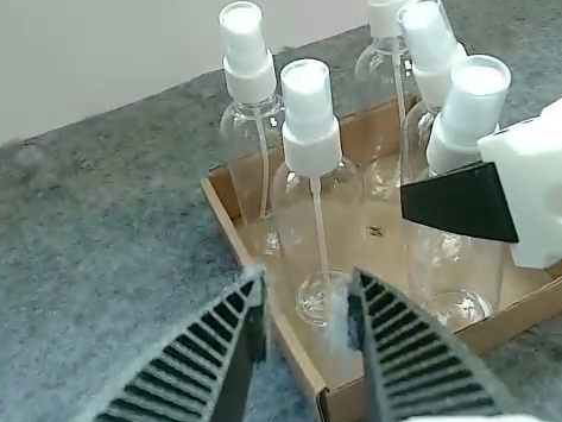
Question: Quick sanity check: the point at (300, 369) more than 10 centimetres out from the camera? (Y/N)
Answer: Y

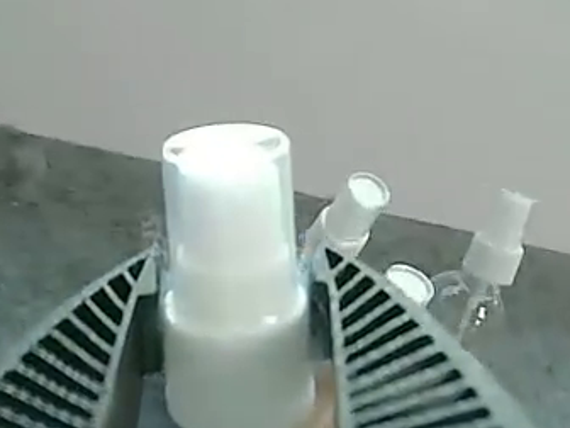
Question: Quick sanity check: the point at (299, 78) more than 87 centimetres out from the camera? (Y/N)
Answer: N

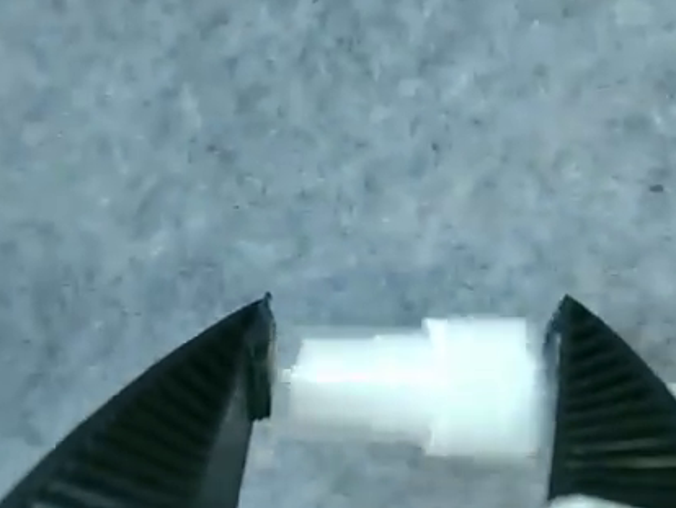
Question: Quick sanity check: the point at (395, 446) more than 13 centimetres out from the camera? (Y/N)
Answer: Y

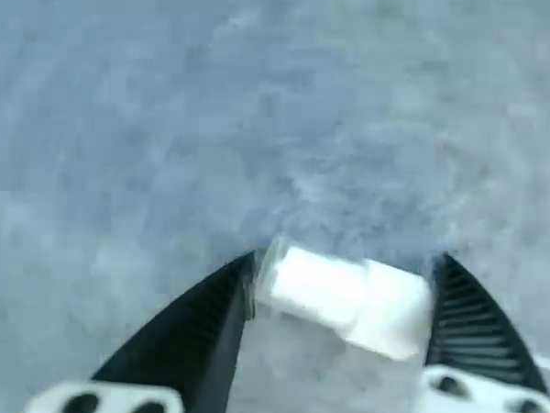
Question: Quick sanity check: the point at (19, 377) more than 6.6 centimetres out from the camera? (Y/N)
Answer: Y

